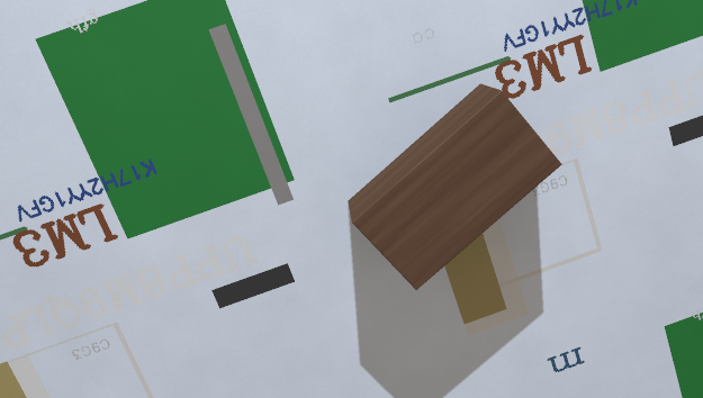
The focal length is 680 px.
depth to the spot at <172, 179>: 279 mm.
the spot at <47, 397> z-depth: 299 mm.
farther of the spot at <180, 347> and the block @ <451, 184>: The spot at <180, 347>.
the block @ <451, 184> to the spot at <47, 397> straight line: 194 mm.
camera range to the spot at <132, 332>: 294 mm.
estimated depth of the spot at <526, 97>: 278 mm.
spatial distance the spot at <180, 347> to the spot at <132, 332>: 21 mm.
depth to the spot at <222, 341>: 297 mm.
